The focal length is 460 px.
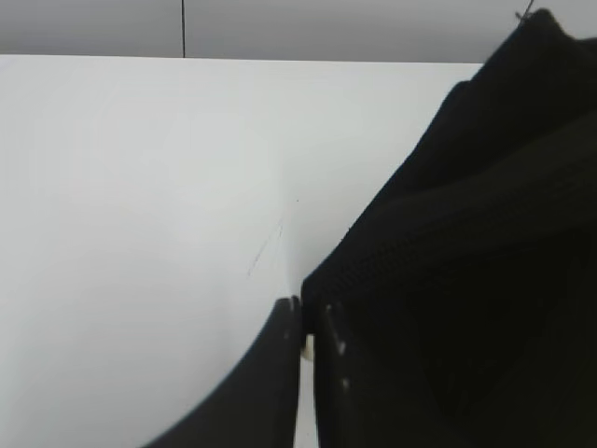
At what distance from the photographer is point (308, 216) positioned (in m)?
0.335

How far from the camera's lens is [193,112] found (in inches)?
15.32

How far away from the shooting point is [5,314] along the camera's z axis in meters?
0.250

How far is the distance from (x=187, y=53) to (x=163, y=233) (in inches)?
10.64

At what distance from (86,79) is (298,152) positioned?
0.195 meters

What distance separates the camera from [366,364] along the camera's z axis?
3.38 inches

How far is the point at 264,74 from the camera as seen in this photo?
17.46 inches

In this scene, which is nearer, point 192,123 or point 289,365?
point 289,365

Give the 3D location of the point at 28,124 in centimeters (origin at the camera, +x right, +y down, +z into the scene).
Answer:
(-20.7, -6.5, 35.0)

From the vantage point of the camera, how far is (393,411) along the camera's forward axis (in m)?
0.071

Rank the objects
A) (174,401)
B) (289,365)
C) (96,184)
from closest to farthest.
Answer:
(289,365) < (174,401) < (96,184)

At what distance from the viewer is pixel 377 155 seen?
39.1 centimetres

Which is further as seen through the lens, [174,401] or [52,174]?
[52,174]

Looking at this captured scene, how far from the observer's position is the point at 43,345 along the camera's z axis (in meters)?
0.242

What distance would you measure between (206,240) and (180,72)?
0.645 ft

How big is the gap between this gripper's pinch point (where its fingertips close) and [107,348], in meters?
0.168

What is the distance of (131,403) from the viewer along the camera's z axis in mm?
229

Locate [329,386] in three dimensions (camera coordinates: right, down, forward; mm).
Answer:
(5, 32, 84)

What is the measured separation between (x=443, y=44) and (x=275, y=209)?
1.158 ft

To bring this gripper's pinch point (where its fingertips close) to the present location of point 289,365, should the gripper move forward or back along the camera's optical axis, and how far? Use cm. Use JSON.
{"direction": "back", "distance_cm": 3.5}

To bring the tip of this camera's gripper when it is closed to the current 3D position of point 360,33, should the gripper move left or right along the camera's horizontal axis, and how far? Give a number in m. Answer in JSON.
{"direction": "right", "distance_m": 0.065}

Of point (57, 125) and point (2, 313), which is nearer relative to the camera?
point (2, 313)

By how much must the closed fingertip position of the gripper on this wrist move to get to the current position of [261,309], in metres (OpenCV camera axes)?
(-0.026, 0.027, 0.158)

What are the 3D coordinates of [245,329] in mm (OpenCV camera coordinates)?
(-32, 69, 268)

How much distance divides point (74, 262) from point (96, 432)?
10.2cm

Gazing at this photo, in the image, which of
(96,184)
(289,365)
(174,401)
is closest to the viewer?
(289,365)

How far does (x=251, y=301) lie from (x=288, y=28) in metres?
0.334
